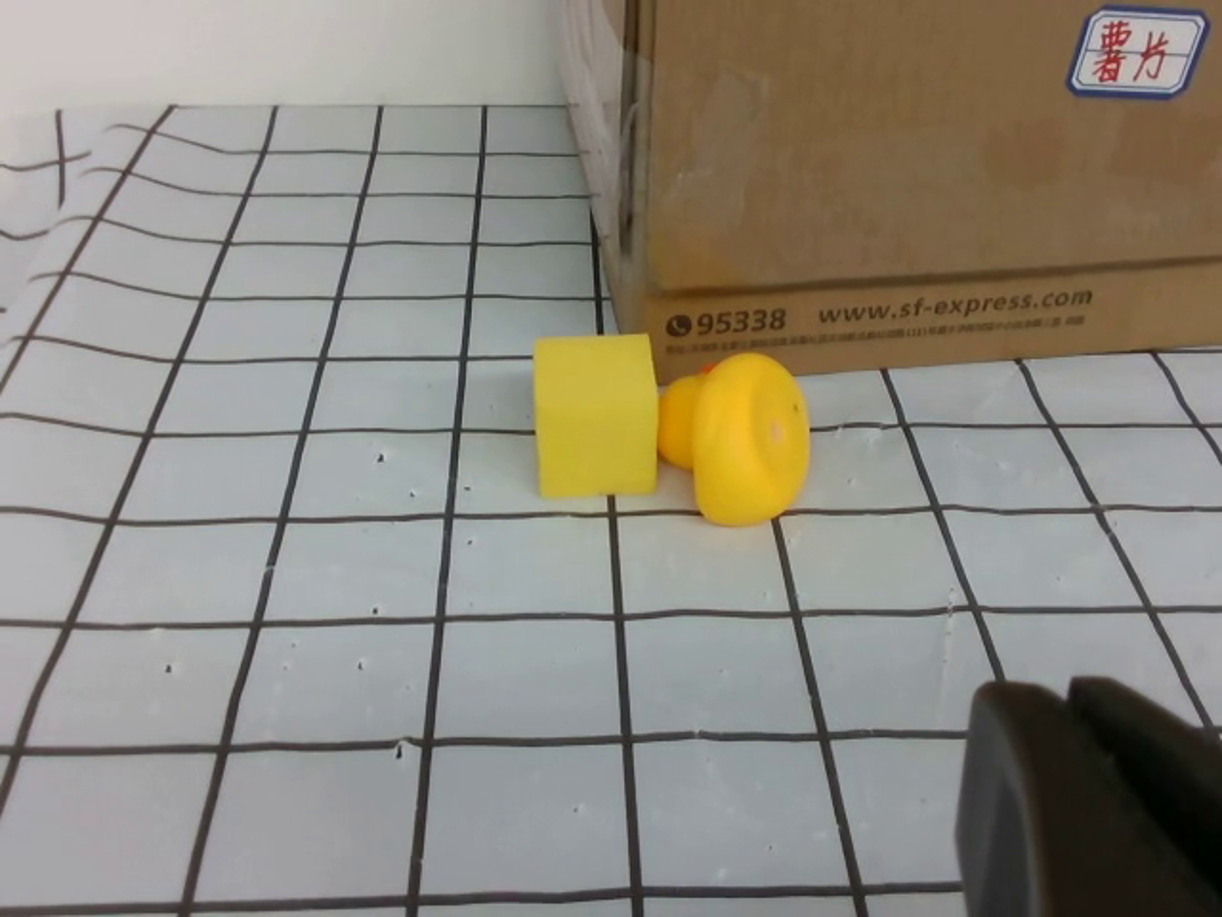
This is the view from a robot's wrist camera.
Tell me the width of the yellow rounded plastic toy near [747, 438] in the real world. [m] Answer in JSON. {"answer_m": 0.044}
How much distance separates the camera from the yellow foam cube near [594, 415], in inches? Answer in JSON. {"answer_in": 12.9}
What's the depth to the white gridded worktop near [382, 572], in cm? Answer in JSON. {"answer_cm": 32.2}
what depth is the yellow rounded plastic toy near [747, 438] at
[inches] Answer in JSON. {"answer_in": 12.6}
